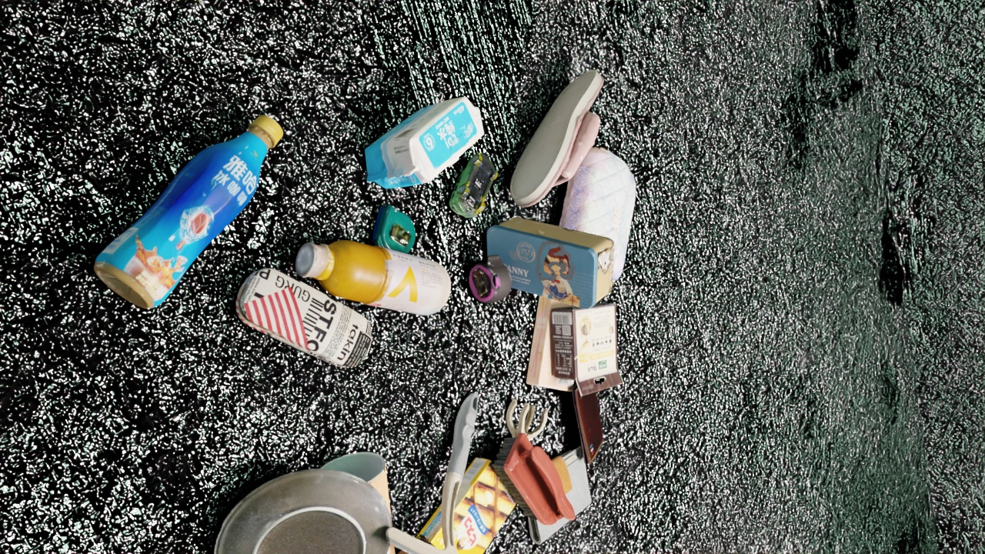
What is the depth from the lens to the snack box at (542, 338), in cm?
107.2
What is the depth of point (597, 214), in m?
1.068
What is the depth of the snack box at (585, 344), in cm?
106.0
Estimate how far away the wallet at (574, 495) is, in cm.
106.8
